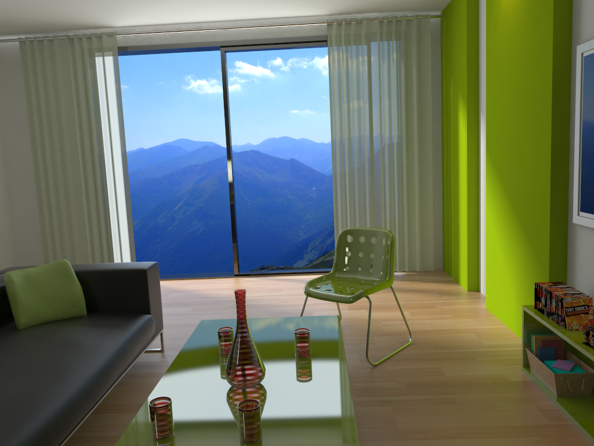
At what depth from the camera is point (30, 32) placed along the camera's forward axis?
5185mm

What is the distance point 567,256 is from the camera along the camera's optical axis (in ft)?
9.67

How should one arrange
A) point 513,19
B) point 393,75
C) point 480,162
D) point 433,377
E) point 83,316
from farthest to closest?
point 393,75, point 480,162, point 513,19, point 83,316, point 433,377

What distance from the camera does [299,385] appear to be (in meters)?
2.09

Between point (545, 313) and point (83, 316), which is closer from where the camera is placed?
point (545, 313)

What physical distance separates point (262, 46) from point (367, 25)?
3.55ft

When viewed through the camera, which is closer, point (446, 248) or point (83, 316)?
point (83, 316)

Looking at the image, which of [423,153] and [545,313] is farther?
[423,153]

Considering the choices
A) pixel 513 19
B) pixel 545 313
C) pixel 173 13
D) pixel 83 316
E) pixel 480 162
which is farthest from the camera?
pixel 173 13

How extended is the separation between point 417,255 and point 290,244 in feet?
21.7

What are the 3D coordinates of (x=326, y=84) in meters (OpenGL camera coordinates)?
(0.66, 3.04, -11.30)

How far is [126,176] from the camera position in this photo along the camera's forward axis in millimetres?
5356

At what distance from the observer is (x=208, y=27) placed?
5.27 metres

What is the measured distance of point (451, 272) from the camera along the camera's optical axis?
5.18 metres

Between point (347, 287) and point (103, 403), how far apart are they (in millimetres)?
1591

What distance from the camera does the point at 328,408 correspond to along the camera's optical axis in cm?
189

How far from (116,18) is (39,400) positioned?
3.91m

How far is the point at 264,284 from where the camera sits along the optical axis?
5.23m

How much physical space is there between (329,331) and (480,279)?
92.7 inches

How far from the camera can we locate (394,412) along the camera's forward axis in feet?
8.33

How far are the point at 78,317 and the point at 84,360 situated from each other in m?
0.71

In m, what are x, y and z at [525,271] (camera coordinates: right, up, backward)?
(1.47, -0.31, -3.31)

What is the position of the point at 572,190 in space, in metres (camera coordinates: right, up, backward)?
(1.53, 0.18, -2.86)
